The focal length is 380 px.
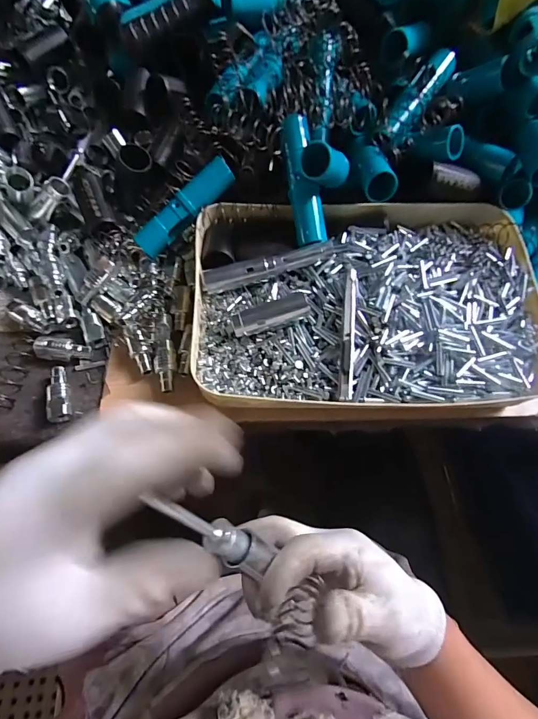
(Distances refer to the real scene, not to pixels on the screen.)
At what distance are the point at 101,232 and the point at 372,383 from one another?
0.32m

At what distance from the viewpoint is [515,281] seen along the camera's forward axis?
0.36 m

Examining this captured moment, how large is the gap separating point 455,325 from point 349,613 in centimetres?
24.8

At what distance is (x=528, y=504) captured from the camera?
1.724ft

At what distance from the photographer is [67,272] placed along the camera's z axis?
15.88 inches

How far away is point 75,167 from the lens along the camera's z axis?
435mm

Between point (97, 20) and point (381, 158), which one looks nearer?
point (381, 158)

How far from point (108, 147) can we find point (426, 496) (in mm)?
578

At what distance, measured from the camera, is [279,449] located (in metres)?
0.93

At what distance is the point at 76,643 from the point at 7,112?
0.55 m

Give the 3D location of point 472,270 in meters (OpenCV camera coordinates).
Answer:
(0.198, -0.086, 0.367)

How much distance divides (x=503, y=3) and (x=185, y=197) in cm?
35.9

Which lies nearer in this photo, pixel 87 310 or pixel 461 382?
pixel 461 382

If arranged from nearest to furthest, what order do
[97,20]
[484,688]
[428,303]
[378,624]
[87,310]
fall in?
[378,624] → [484,688] → [428,303] → [87,310] → [97,20]

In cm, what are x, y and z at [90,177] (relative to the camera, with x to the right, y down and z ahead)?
(-18.8, -19.1, 40.9)

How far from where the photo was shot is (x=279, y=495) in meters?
0.90

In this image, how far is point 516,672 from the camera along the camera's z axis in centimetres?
56.1

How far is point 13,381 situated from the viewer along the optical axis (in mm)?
355

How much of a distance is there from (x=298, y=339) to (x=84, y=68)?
44.0 cm

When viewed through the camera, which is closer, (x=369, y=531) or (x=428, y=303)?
(x=428, y=303)

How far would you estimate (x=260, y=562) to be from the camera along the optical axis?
8.83 inches

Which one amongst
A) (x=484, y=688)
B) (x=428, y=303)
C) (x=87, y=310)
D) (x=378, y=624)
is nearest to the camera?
(x=378, y=624)

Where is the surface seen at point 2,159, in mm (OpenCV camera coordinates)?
(-304, -227, 443)
